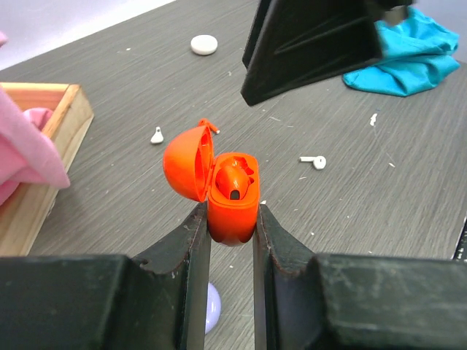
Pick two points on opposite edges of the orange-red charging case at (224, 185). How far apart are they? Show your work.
Real size ≈ 4.7 cm
Opposite edges: (182, 133), (255, 224)
Apparent size = √((255 − 182)² + (224 − 133)²) = 117 px
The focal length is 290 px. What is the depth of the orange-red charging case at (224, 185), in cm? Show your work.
Depth = focal length × real size ÷ apparent size = 290 × 4.7 ÷ 117 = 11.6 cm
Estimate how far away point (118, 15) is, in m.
0.62
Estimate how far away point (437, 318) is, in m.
0.03
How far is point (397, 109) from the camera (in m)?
0.45
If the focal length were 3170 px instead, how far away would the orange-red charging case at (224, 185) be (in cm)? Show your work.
Depth = focal length × real size ÷ apparent size = 3170 × 4.7 ÷ 117 = 127.3 cm
